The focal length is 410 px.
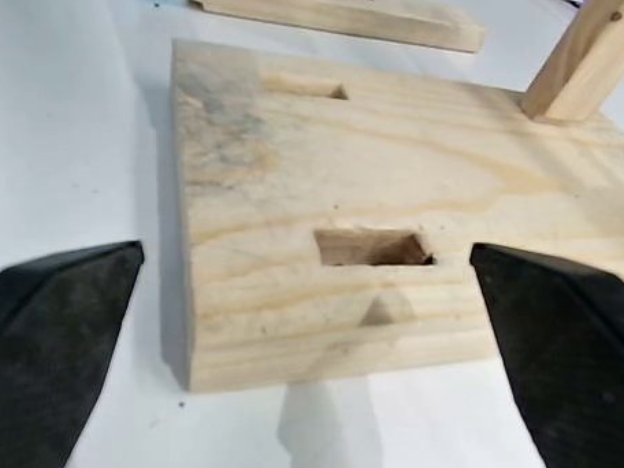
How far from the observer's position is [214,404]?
4.23 inches

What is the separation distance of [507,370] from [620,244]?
0.117 metres

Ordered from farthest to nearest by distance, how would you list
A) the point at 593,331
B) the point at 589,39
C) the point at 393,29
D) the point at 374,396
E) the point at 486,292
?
1. the point at 393,29
2. the point at 589,39
3. the point at 374,396
4. the point at 486,292
5. the point at 593,331

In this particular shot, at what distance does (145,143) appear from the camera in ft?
0.555

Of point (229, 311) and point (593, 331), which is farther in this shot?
point (229, 311)

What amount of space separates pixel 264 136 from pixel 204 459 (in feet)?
0.328

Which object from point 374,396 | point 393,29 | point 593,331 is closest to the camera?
point 593,331

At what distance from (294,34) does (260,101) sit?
5.86 inches

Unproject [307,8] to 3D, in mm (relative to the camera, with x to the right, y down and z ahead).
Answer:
(-3, -148, 276)

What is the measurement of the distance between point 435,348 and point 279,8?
9.34 inches

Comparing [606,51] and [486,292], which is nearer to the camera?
[486,292]

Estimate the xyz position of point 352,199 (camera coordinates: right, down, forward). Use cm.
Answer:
(1.3, -1.1, 13.5)

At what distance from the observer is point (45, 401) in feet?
0.205

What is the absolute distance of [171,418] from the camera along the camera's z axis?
0.335 feet

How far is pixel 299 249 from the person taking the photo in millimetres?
116

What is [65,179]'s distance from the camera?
5.66 inches

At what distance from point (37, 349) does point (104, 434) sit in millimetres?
46

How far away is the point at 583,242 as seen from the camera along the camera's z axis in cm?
16.2

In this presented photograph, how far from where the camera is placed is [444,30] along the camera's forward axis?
32.3 centimetres

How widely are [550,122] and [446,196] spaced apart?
0.109 metres

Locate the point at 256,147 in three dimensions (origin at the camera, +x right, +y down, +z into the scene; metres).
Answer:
(-0.019, -0.029, 0.139)

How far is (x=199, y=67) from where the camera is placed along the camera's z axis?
0.164 meters
